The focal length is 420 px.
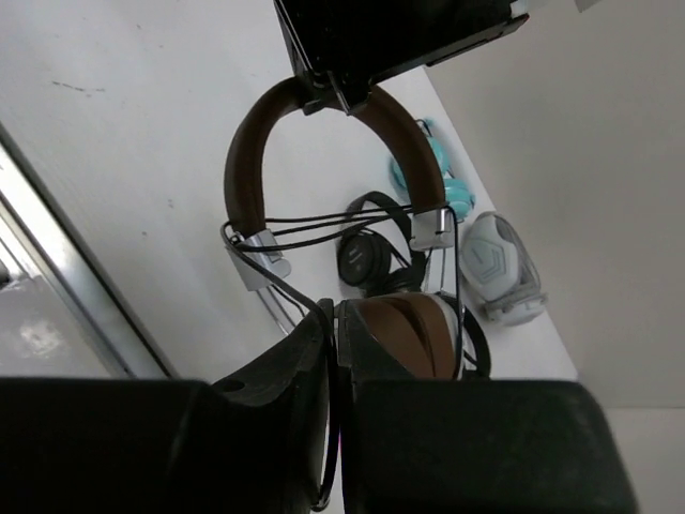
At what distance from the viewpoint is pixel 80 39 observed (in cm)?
37.9

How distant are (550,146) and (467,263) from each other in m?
0.282

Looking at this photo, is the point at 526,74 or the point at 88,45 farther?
the point at 526,74

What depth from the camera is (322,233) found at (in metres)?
0.522

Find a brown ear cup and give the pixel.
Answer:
[413,332]

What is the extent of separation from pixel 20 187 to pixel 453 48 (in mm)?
337

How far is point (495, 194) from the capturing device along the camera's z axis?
86.0 centimetres

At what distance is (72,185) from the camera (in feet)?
1.124

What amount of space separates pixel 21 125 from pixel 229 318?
231mm

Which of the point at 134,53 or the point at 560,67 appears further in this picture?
the point at 560,67

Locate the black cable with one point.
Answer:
(268, 274)

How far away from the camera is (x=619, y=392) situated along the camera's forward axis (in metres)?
0.908

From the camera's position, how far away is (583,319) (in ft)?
2.878

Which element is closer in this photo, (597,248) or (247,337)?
(247,337)

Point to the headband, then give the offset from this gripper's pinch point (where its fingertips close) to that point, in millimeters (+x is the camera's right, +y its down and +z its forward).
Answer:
(257,140), offset (-43, -78, 68)

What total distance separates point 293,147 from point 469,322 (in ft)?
1.243

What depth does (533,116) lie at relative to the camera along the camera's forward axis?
0.749m

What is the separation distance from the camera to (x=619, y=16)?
2.029 feet

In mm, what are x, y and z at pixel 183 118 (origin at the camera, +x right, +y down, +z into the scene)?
(-173, -139, 429)

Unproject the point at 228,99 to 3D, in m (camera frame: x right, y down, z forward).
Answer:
(-0.140, -0.176, 0.475)
